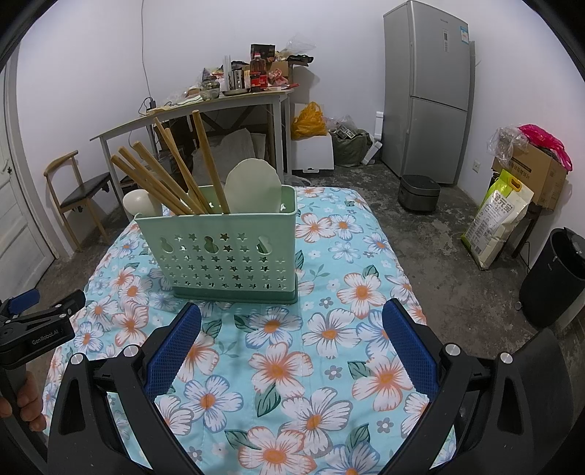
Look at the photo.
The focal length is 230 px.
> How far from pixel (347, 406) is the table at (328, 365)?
approximately 5.3 cm
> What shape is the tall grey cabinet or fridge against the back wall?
It is a tall, upright rectangular box.
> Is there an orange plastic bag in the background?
Yes, near the back wall.
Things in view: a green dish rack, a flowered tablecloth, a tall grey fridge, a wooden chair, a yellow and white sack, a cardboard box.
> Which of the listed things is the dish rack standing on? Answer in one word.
Tablecloth
